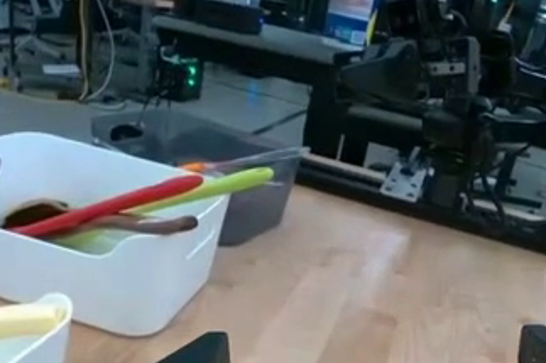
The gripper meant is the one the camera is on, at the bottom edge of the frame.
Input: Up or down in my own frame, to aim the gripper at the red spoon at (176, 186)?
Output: down
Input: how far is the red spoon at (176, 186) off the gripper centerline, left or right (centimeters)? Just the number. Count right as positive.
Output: -11.5
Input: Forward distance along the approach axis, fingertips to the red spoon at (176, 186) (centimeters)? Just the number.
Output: 29.4
